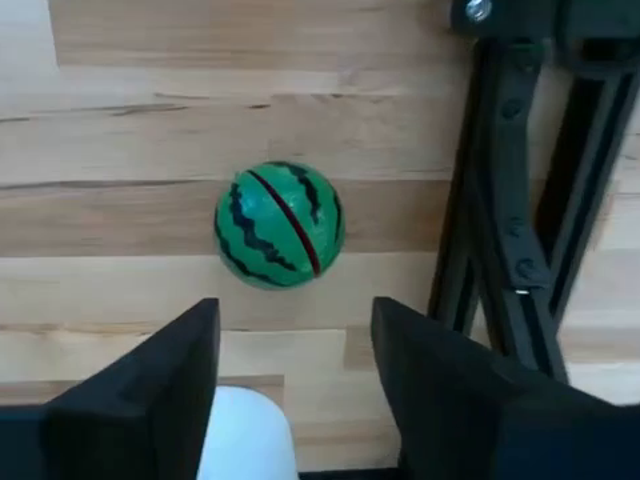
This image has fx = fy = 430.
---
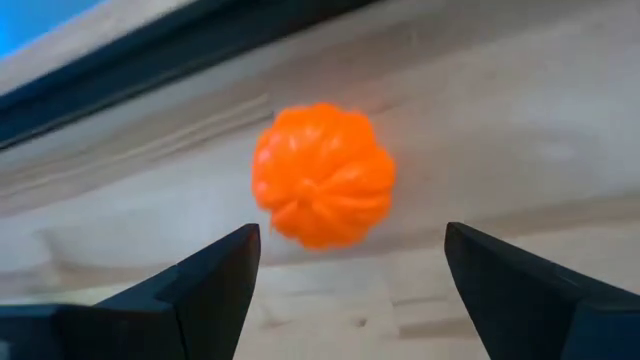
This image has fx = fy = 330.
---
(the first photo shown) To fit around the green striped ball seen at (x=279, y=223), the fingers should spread 5.7cm.
